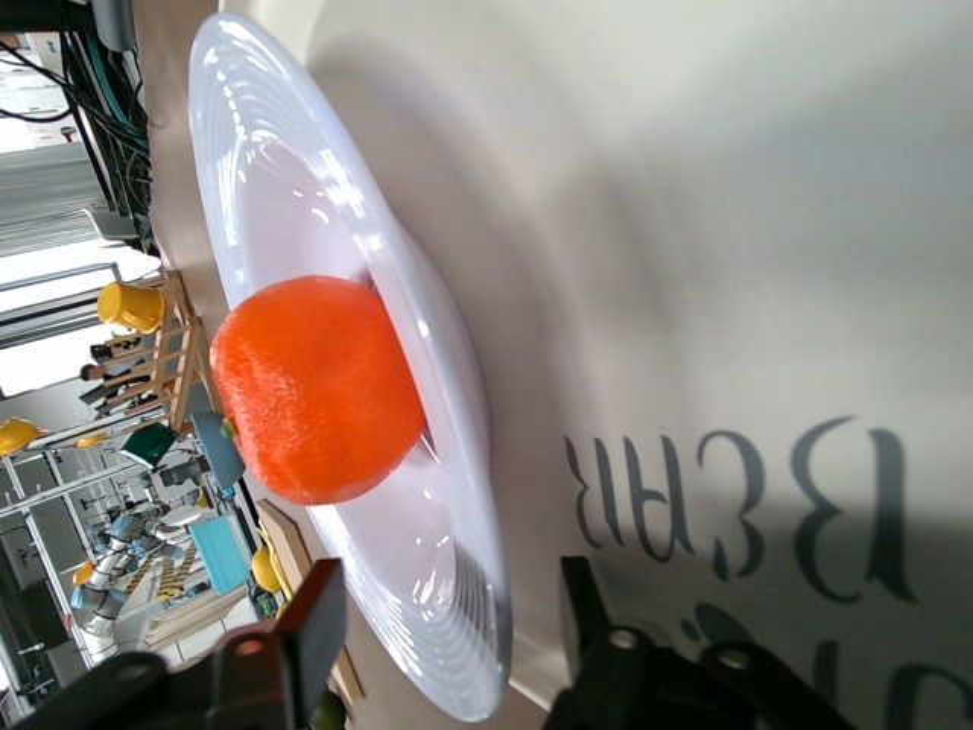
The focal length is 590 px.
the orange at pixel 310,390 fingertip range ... 66 millimeters
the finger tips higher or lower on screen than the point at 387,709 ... higher
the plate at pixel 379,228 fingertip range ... 103 millimeters
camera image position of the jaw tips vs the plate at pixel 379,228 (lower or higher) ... lower
